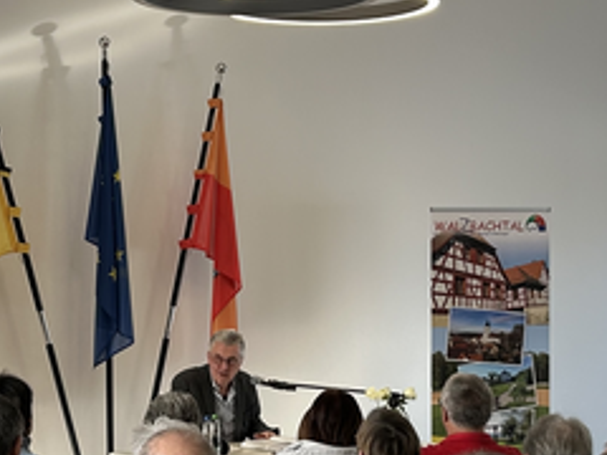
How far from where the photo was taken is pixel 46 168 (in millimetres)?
7959

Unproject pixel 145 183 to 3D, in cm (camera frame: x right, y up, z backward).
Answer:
(-93, 26, -828)

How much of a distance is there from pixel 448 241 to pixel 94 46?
109 inches

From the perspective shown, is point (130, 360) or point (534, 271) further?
point (534, 271)

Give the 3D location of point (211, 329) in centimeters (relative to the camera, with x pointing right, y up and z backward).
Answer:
(-55, -61, -835)

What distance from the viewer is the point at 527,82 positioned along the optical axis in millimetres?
9710

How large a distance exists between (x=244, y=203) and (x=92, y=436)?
5.60 ft

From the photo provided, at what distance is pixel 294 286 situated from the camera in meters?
8.80

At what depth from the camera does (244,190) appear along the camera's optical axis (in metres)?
8.69

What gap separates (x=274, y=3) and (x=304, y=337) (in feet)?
9.10

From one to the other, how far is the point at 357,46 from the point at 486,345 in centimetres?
221

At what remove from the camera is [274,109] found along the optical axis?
28.8ft

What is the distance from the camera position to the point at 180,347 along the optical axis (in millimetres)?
8370

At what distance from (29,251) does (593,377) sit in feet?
14.1

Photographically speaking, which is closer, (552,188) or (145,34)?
(145,34)

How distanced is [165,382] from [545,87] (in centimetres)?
345

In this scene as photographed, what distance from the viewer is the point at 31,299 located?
7889 mm

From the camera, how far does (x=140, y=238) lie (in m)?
8.26

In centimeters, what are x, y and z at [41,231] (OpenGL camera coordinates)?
(-148, -2, -794)

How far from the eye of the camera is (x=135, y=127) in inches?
325
